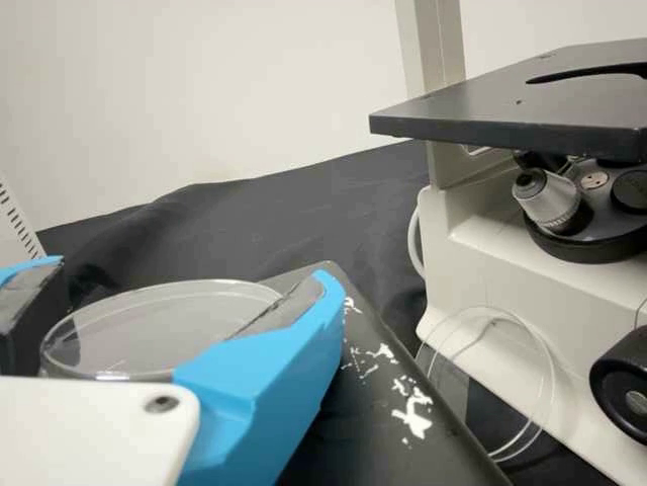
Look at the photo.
point (260, 77) camera distance = 30.7 inches
measured depth of point (246, 37) = 29.6 inches
camera range to point (23, 18) = 30.1 inches
point (256, 26)-point (147, 159) closer to camera = Point (256, 26)
viewer distance to point (35, 59) = 31.2 inches
point (112, 94) range from camera = 32.0 inches
